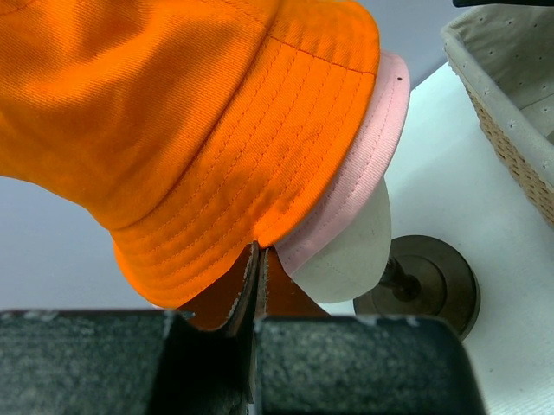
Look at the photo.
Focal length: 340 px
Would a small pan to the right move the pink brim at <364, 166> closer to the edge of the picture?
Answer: no
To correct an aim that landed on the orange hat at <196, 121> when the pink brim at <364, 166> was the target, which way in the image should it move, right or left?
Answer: right
